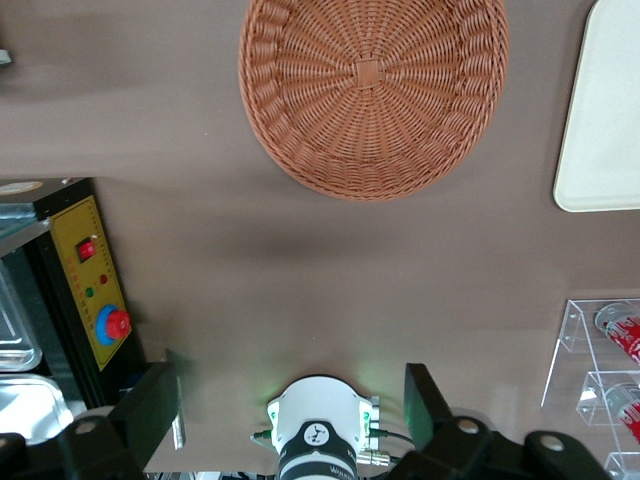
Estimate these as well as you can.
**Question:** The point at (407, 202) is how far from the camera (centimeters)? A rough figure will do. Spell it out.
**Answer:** fifty-four centimetres

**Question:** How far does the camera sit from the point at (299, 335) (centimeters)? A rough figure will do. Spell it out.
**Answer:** sixty-four centimetres

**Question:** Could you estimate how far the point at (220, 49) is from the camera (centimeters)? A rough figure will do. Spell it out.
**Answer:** forty-seven centimetres

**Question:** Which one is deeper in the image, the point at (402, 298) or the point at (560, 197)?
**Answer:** the point at (402, 298)

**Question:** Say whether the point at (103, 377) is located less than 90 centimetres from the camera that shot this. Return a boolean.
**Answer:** true

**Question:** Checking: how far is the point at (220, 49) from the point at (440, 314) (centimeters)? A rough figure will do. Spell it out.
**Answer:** forty-nine centimetres

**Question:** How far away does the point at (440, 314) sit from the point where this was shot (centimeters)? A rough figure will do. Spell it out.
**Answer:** sixty-two centimetres

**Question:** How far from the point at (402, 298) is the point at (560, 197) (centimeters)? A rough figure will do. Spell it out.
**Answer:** twenty-six centimetres

